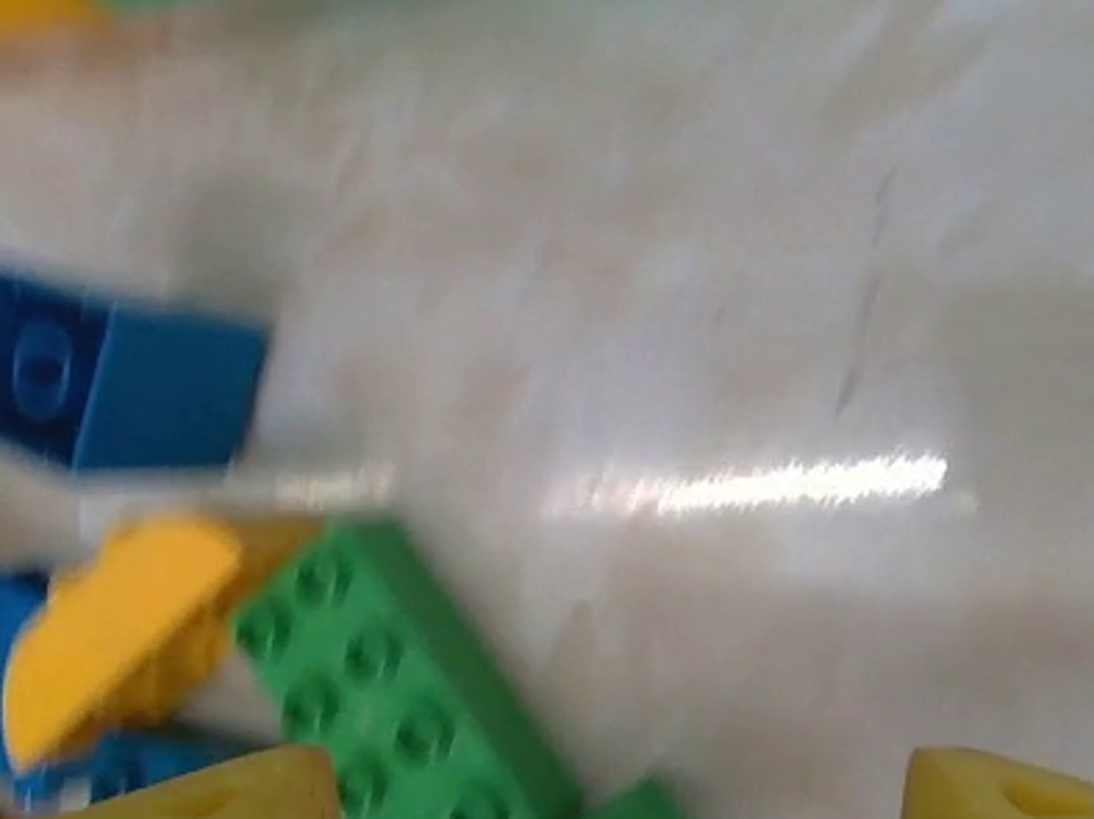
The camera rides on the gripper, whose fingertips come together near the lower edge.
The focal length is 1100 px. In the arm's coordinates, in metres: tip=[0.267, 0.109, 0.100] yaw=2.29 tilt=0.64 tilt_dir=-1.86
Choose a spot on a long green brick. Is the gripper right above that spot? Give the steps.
Long green brick: at (404, 714)
Spot straight below the gripper: (825, 646)
Error right in the image ~ -0.066 m
Error up in the image ~ -0.011 m
Image right, in the arm's axes = (cos(yaw), sin(yaw)) = (cos(2.29), sin(2.29)) = (-0.659, 0.752)
Image up, in the arm's axes = (-sin(yaw), cos(yaw)) = (-0.752, -0.659)
Move = error right * image right + error up * image up = -0.066 * (-0.659, 0.752) + (-0.011) * (-0.752, -0.659) = (0.052, -0.042) m
Target = tip + move = (0.267, 0.109) + (0.052, -0.042) = (0.319, 0.067) m
Distance to move = sqrt(0.052**2 + (-0.042)**2) = 0.067 m
Lined up (within 0.02 m)? 0.067 >= 0.02, so no
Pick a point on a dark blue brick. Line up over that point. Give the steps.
Dark blue brick: at (98, 378)
Spot straight below the gripper: (825, 646)
Error right in the image ~ -0.111 m
Error up in the image ~ 0.045 m
Image right, in the arm's axes = (cos(yaw), sin(yaw)) = (cos(2.29), sin(2.29)) = (-0.659, 0.752)
Image up, in the arm's axes = (-sin(yaw), cos(yaw)) = (-0.752, -0.659)
Move = error right * image right + error up * image up = -0.111 * (-0.659, 0.752) + 0.045 * (-0.752, -0.659) = (0.039, -0.113) m
Target = tip + move = (0.267, 0.109) + (0.039, -0.113) = (0.306, -0.004) m
Distance to move = sqrt(0.039**2 + (-0.113)**2) = 0.120 m
Already lined up (within 0.02 m)? 0.120 >= 0.02, so no
